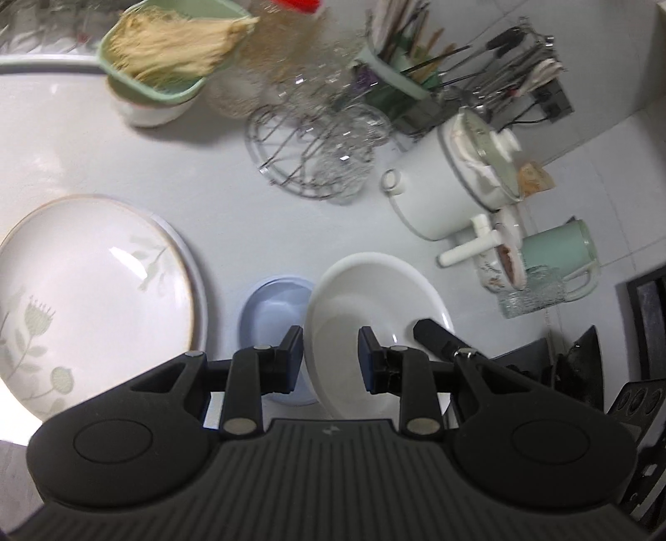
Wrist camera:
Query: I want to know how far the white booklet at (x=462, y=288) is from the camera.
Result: I don't see a white booklet.
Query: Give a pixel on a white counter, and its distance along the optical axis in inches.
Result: (x=200, y=175), 12.4 inches
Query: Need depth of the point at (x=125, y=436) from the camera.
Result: The camera is 1.9 inches from the point at (x=125, y=436).
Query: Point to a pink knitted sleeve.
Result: I can't tell, because I don't see any pink knitted sleeve.
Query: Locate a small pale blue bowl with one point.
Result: (x=271, y=303)
